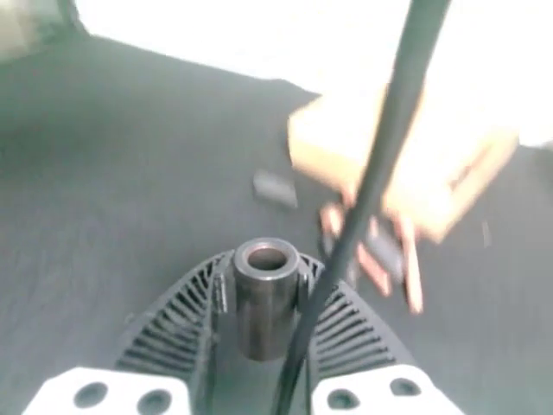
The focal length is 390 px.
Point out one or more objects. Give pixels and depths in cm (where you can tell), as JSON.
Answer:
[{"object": "dark sleeve", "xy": [263, 324], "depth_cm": 12.2}, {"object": "black cable", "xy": [367, 181]}]

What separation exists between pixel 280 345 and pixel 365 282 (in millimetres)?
151

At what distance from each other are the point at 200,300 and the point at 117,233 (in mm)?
246

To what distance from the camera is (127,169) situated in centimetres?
38.4

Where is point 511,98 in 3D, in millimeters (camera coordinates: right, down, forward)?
(224, -110, 392)

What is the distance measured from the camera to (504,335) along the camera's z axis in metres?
0.249

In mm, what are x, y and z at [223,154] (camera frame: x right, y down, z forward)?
(-67, -55, 399)

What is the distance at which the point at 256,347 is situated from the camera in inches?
5.09

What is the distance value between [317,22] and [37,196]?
34.2cm

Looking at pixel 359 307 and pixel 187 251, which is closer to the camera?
pixel 359 307

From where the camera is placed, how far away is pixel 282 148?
40.2 cm

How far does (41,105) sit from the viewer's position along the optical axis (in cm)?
47.2

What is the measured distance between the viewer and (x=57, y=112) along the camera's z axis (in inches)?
18.12

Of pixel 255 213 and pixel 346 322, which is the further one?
pixel 255 213

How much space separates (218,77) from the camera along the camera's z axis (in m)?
0.519

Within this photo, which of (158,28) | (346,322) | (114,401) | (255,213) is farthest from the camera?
(158,28)

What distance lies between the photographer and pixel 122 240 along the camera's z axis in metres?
0.315

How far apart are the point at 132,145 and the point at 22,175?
105 millimetres
